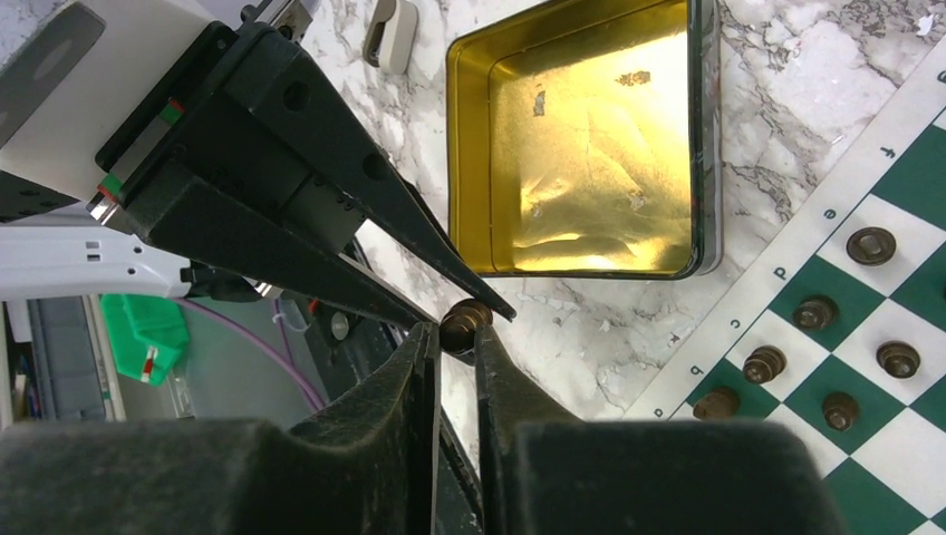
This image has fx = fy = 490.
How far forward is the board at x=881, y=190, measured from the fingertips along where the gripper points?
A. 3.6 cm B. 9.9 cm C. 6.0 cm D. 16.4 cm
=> B
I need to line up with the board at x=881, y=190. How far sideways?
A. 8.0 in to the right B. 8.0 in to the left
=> A
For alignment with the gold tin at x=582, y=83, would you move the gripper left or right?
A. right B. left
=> A
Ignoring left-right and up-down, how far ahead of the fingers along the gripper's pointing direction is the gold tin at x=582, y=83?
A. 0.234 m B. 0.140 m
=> A
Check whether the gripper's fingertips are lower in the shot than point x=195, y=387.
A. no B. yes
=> A
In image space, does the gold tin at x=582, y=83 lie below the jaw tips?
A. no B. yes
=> A
